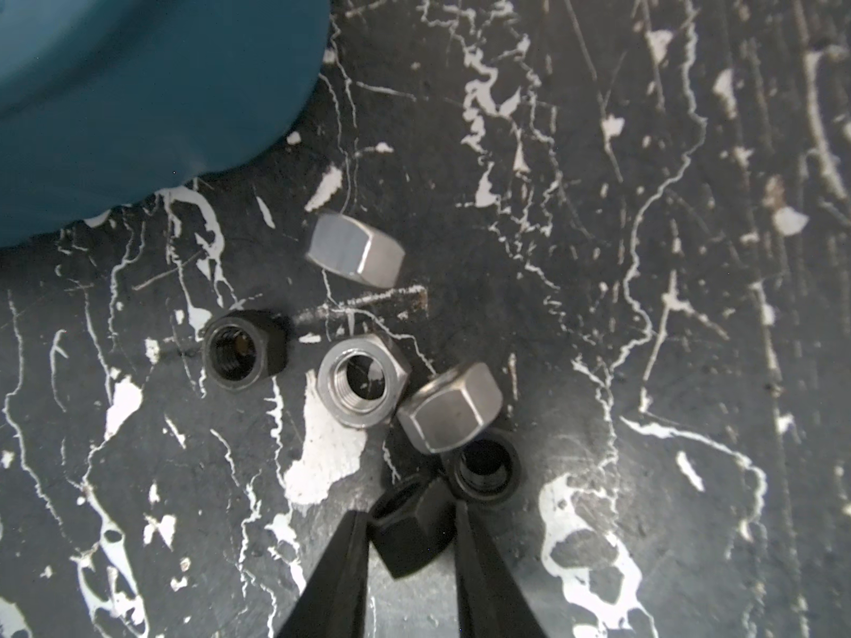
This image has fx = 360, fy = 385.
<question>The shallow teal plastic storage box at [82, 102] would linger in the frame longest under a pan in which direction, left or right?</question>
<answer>left</answer>
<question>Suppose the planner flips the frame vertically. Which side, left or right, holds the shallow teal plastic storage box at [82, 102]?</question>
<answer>left</answer>
